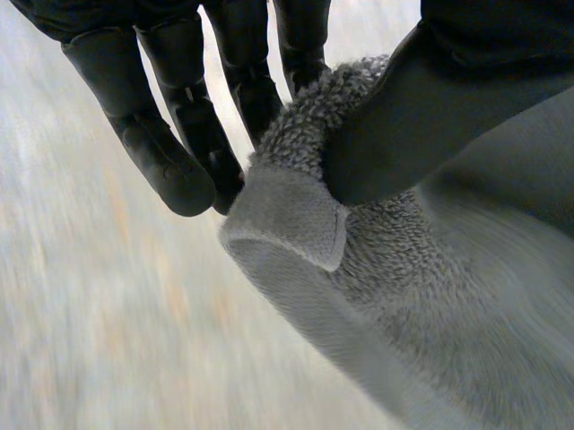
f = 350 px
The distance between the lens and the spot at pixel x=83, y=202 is 50.3 centimetres.
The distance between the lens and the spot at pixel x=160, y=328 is 47.8 centimetres.
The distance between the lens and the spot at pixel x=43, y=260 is 47.9 centimetres.
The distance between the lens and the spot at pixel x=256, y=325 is 49.3 centimetres.
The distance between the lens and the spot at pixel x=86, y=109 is 53.5 centimetres.
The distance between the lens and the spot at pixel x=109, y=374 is 45.6 centimetres.
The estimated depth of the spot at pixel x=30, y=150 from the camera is 51.1 centimetres.
